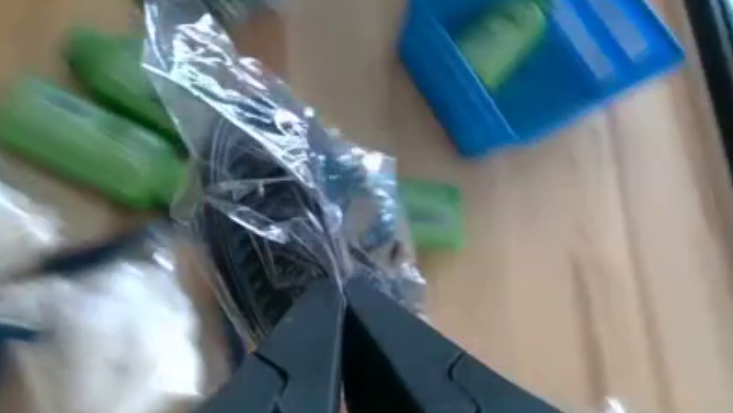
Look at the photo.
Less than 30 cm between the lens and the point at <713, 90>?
no

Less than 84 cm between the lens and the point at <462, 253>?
yes

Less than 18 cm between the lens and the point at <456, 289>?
no

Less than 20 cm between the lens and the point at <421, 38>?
no

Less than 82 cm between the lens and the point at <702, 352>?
yes

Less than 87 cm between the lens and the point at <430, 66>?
yes

